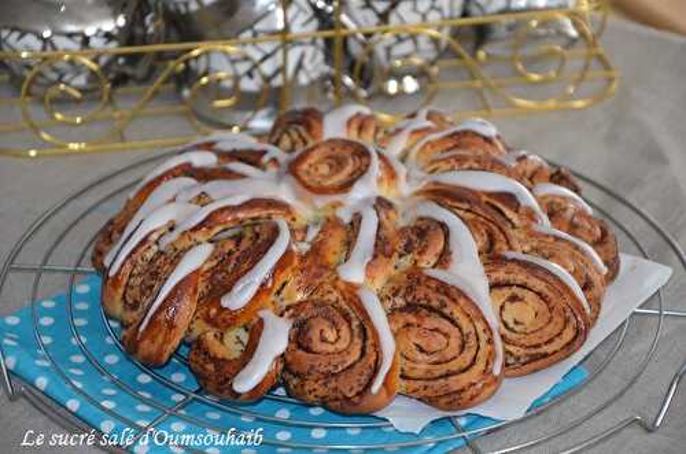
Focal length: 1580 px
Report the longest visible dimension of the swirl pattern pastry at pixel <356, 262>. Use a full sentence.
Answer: In the real world, the longest dimension of the swirl pattern pastry at pixel <356, 262> is about 0.270 m.
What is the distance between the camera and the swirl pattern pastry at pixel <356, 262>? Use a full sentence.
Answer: In camera coordinates, the swirl pattern pastry at pixel <356, 262> has a depth of 0.799 m.
